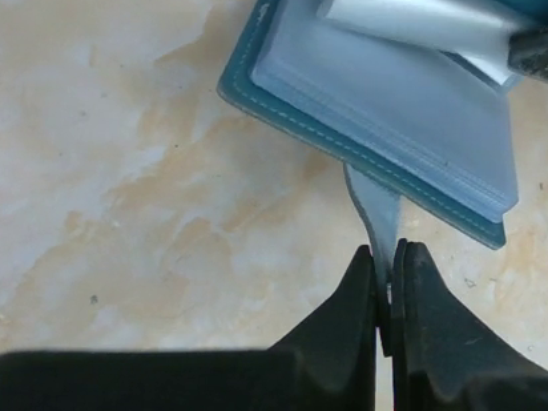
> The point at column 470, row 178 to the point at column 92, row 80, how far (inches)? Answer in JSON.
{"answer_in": 5}
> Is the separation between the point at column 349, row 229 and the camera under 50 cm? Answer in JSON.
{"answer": true}
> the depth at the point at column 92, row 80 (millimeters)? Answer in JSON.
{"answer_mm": 194}
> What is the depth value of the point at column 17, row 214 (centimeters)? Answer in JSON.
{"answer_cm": 19}
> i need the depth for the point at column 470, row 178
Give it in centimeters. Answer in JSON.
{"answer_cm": 17}
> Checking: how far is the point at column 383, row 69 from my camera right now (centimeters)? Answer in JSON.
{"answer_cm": 18}
